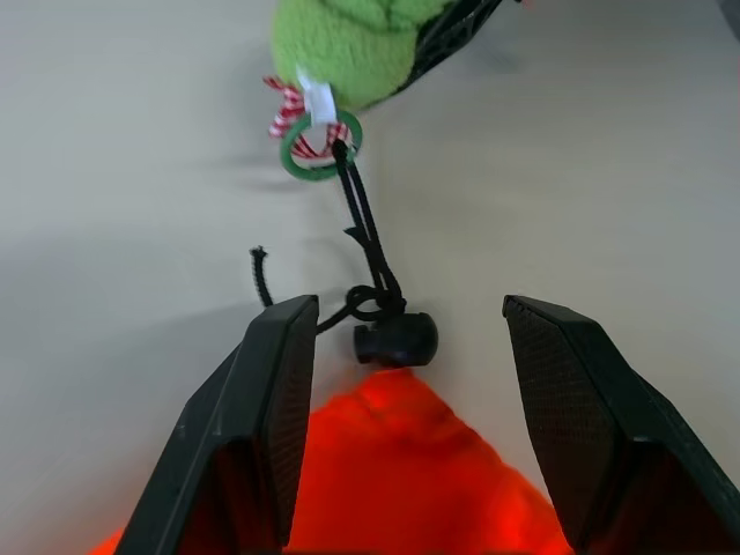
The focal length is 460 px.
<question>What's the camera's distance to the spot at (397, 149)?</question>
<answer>15.3 cm</answer>
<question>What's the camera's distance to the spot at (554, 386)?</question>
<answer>7.9 cm</answer>
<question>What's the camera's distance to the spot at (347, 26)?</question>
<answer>11.6 cm</answer>
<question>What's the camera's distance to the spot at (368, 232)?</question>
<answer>13.4 cm</answer>
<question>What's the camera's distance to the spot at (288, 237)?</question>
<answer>13.5 cm</answer>
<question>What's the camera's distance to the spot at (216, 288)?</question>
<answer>12.5 cm</answer>
